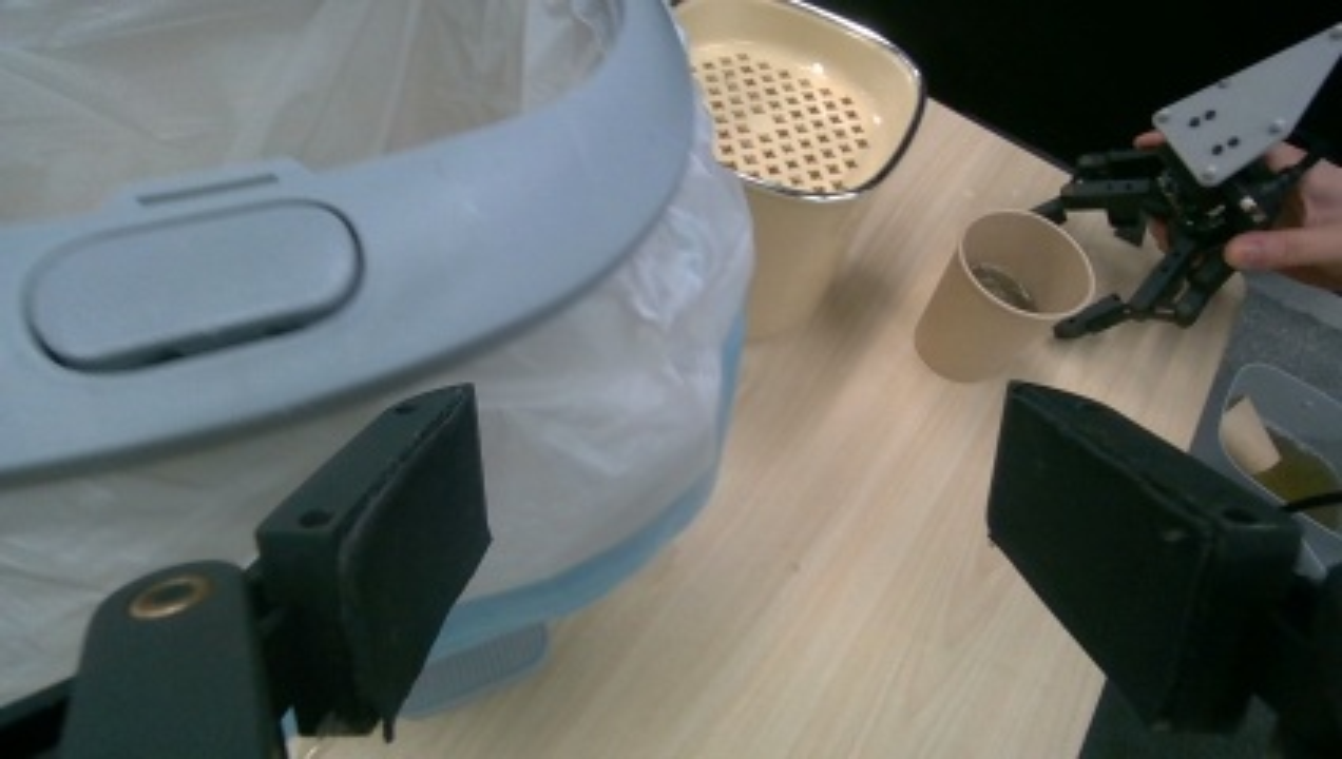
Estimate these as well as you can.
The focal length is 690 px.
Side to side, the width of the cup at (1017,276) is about 2.6 inches.
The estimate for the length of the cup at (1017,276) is 4.0 inches.
